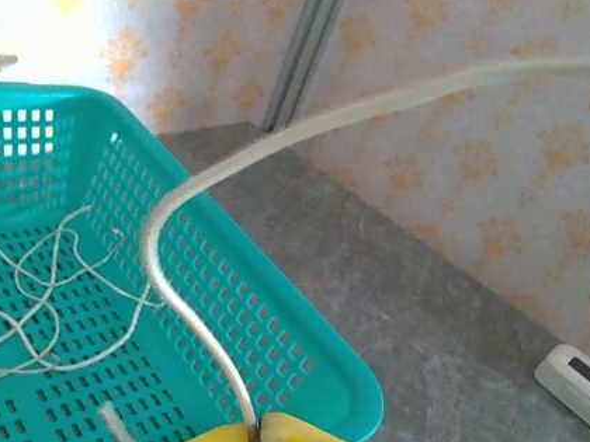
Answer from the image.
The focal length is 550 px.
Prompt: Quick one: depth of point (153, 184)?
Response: About 39.6 cm

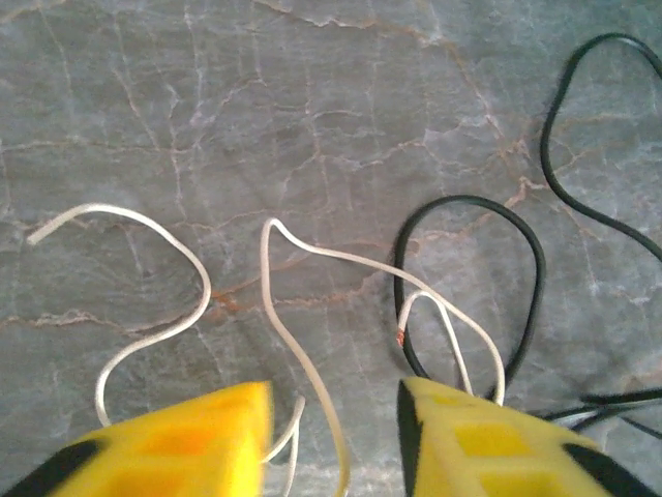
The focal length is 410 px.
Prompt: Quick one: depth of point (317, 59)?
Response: About 13.8 cm

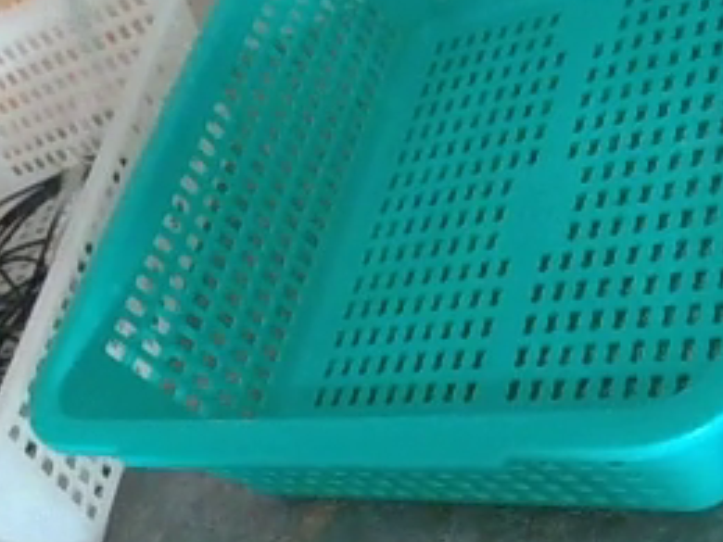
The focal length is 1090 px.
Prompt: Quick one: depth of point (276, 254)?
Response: About 49.2 cm

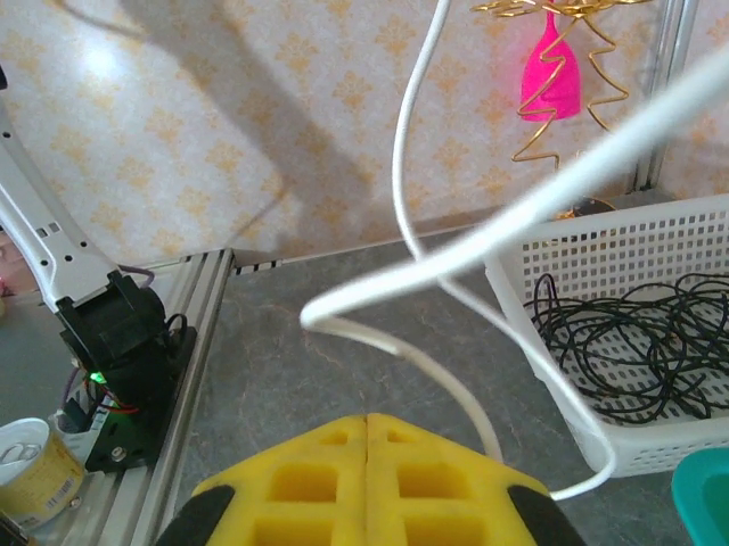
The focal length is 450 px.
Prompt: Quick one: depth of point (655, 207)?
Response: About 46.3 cm

